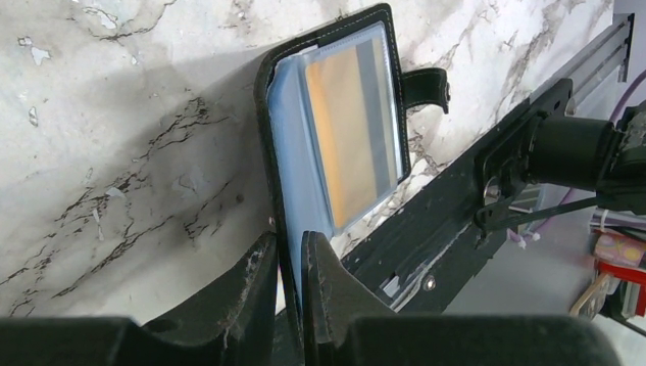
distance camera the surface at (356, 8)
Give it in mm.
~219 mm
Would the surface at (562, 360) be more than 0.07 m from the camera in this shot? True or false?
false
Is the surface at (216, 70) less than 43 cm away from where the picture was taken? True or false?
true
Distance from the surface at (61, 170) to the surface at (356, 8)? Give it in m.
~0.153 m
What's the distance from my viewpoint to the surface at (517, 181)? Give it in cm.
~39.9 cm
